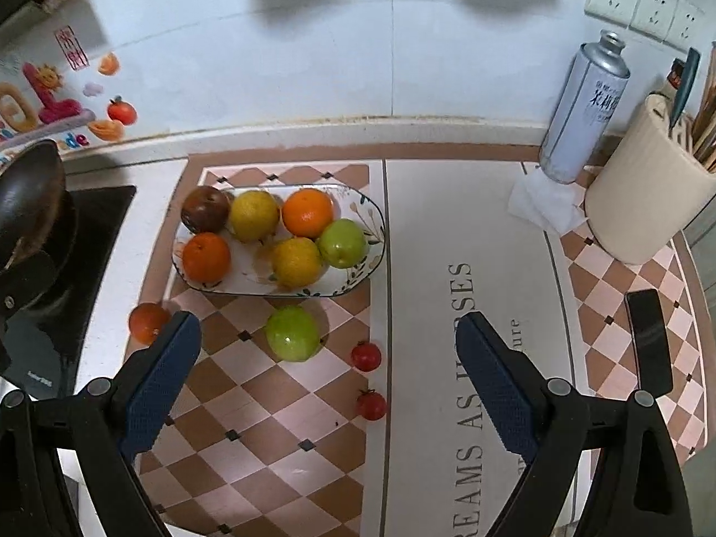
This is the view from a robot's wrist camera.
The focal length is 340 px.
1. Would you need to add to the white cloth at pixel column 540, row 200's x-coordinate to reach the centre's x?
no
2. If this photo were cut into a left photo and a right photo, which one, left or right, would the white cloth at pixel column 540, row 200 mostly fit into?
right
